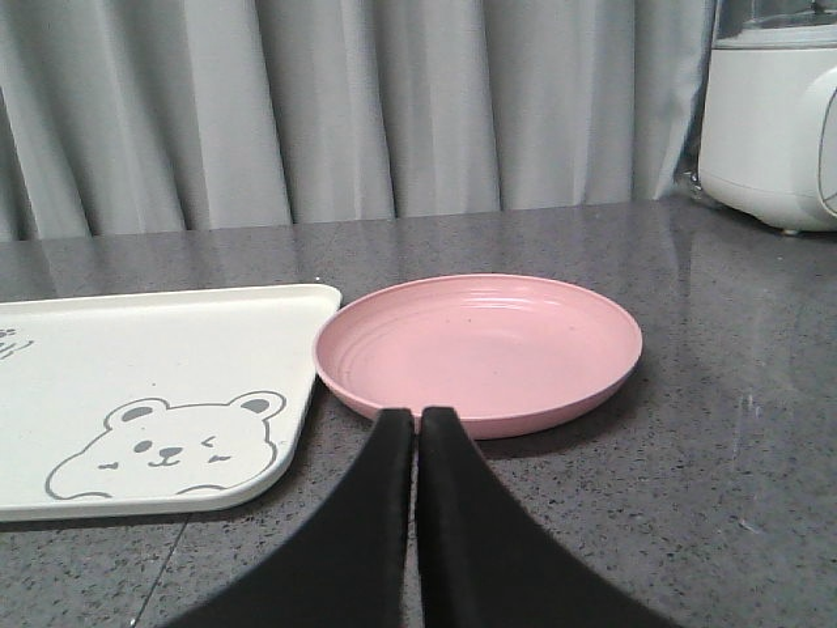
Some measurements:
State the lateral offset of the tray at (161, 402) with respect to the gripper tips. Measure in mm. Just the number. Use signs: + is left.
151

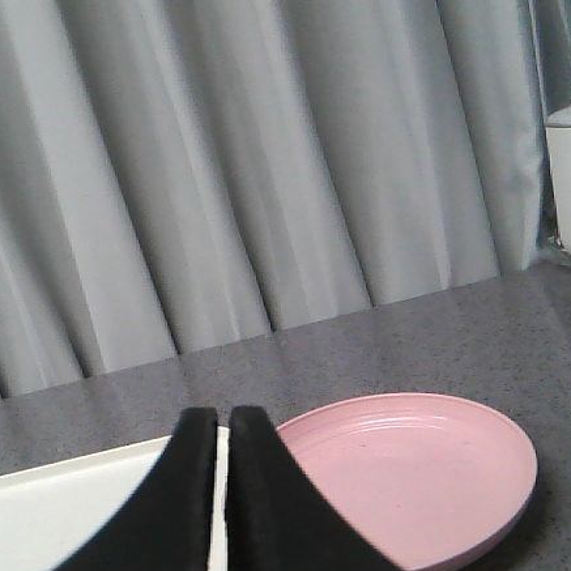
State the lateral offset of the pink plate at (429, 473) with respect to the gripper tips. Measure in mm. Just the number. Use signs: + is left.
-139

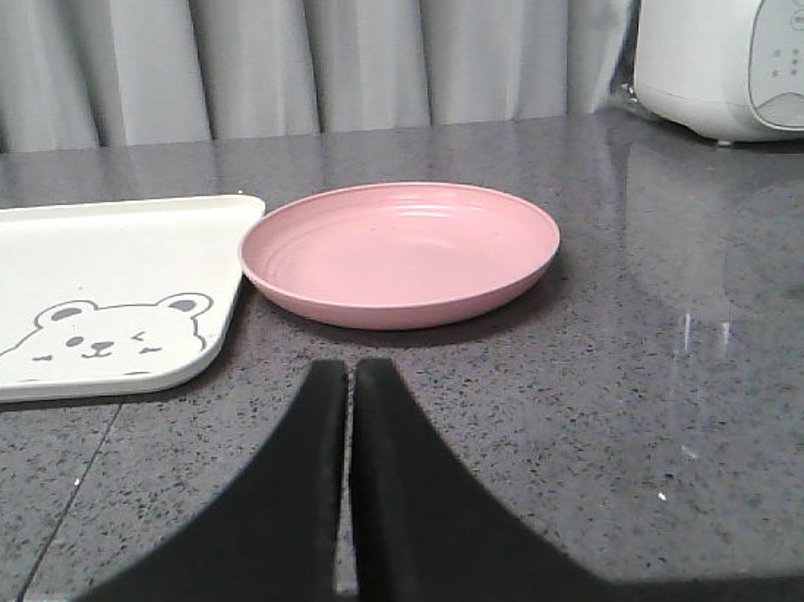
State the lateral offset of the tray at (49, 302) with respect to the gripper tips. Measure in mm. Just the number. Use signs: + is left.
183

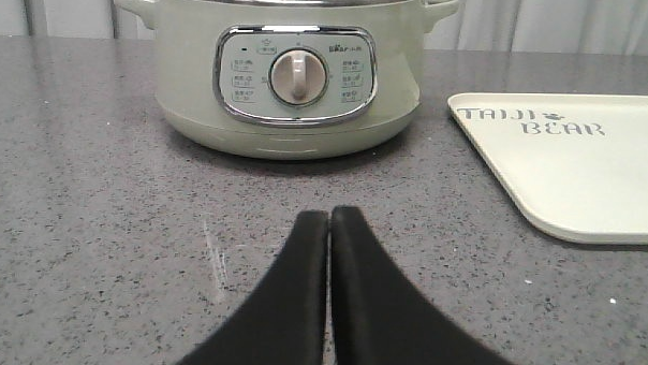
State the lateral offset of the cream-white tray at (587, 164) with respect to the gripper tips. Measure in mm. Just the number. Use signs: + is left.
-220

